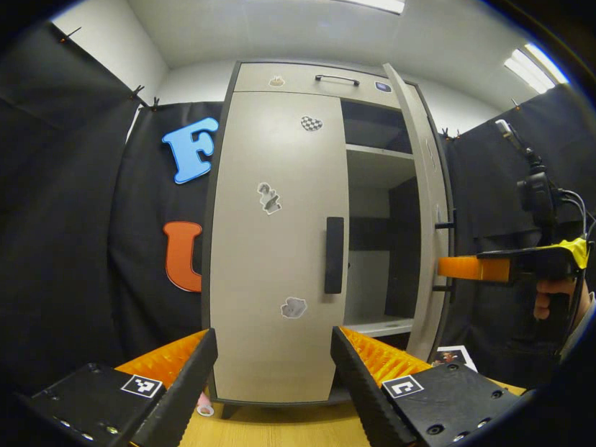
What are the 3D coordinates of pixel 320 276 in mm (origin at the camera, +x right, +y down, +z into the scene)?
(39, 101, 375)

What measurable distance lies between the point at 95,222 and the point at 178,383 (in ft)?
2.596

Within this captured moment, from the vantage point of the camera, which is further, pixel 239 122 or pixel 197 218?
pixel 197 218

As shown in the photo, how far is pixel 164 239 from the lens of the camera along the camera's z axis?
0.734m

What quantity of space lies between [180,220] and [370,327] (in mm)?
733

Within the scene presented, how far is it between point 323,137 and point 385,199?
1.300 ft

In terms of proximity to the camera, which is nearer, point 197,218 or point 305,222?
point 305,222

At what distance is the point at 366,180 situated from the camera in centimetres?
64.2

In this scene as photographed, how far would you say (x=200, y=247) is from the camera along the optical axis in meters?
0.766

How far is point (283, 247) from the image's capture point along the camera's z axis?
376 mm

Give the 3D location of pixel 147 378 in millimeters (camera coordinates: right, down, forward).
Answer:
(-60, 72, 57)

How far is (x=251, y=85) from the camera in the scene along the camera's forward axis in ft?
1.404

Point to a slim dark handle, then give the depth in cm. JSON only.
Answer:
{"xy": [337, 79], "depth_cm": 45.8}

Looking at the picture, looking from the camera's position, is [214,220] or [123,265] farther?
[123,265]

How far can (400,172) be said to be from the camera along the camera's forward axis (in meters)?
0.549

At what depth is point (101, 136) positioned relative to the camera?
545mm

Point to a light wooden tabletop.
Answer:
(268,444)

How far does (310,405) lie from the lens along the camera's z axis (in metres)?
0.336

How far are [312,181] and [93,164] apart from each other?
74.4 centimetres
